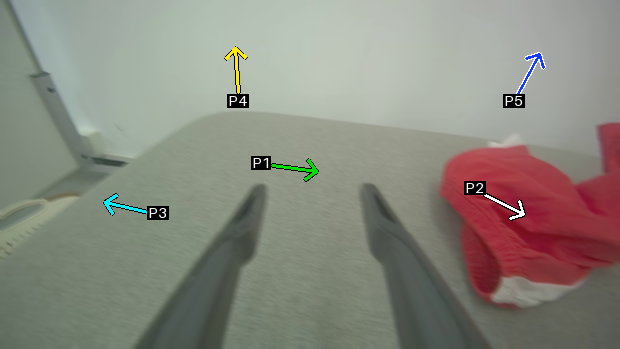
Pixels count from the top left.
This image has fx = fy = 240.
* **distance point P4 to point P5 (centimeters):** 71.1
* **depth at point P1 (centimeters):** 30.7
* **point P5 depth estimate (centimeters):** 50.3
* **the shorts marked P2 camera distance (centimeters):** 18.2
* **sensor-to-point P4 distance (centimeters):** 59.4
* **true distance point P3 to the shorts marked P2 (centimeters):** 41.8
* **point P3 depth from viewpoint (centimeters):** 26.9
